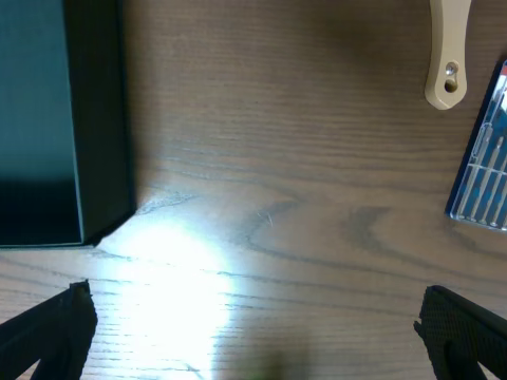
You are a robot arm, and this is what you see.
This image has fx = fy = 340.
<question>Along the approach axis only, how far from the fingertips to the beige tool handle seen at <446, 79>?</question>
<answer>19.4 cm</answer>
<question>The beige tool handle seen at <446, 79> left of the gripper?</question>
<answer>no</answer>
